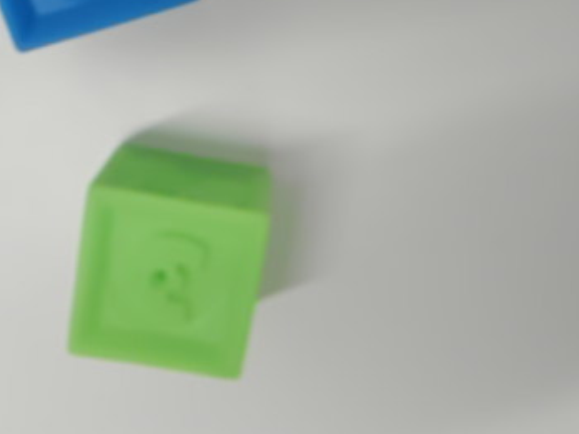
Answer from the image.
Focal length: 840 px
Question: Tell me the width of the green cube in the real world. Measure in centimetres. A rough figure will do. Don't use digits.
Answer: five centimetres

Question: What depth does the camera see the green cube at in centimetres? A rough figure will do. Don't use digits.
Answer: twenty-five centimetres

